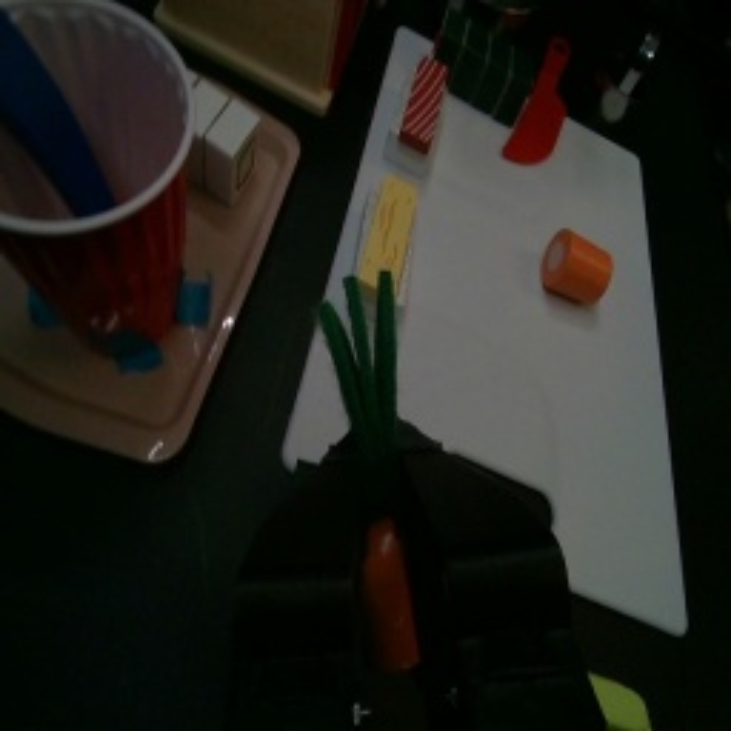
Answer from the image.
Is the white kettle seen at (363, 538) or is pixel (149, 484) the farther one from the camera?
No white kettle visible.
Determine whether pixel (164, 632) or pixel (666, 526) is closer to the camera.
Pixel (164, 632).
If you measured from the camera, would pixel (552, 329) or the yellow block seen at (392, 229) be closer?
The yellow block seen at (392, 229).
How much distance separates the camera from pixel (69, 686)?
About 20.0 centimeters.
How much further from the camera does the white cutting board seen at (543, 401) appear to be than pixel (378, 703)?
About 8.6 centimeters.
